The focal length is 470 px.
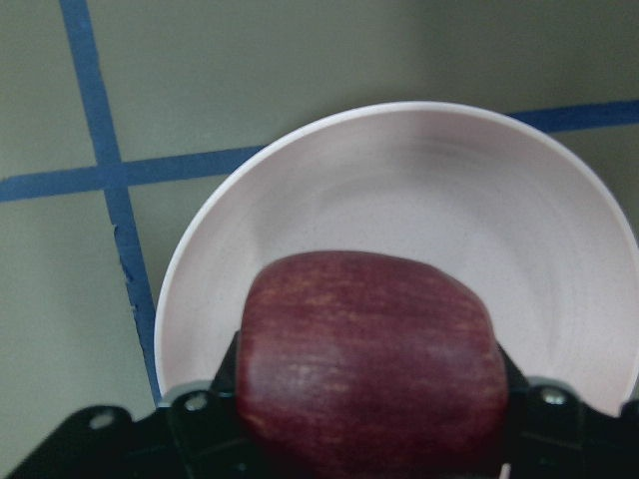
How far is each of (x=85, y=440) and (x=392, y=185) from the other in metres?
0.139

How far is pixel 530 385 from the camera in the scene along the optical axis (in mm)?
113

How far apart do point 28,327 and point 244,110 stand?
0.137 m

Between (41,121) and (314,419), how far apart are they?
0.534ft

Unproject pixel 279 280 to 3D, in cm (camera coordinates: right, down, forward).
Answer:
(-1.3, 1.2, 12.4)

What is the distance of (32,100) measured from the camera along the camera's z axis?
0.183m

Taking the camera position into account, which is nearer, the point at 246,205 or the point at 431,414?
the point at 431,414

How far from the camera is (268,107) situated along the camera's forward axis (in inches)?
7.40

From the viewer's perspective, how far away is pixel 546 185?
0.182 m

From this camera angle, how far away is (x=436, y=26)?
0.183 metres

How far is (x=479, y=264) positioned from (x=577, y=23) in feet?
0.343

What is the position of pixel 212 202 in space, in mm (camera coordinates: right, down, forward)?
(-42, -13, 169)

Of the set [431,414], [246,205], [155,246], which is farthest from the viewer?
[155,246]

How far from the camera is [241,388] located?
0.109m

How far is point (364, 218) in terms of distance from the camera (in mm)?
197

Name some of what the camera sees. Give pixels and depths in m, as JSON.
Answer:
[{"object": "streaky apple", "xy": [369, 359], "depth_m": 0.108}]

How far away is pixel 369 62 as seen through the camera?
0.608 ft

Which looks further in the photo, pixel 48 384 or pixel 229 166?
pixel 48 384
